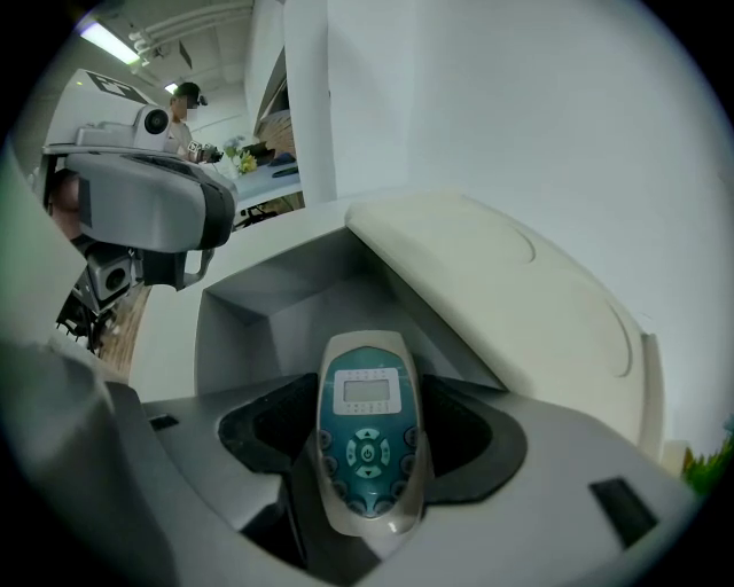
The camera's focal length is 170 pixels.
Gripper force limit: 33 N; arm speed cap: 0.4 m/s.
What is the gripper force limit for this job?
33 N
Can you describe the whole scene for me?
A gripper with black pads holds a handheld controller that has a teal face and a small screen, in front of an open grey compartment with a cream lid. At the left is a grey and white robot part with a camera, and a person in a dark cap stands in the background near a table. White walls fill much of the right side.
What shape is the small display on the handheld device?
Rectangular
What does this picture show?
It shows a robot gripper holding a handheld device with buttons near an open bin with a cream lid.
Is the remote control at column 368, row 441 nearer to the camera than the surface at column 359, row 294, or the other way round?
The remote control at column 368, row 441
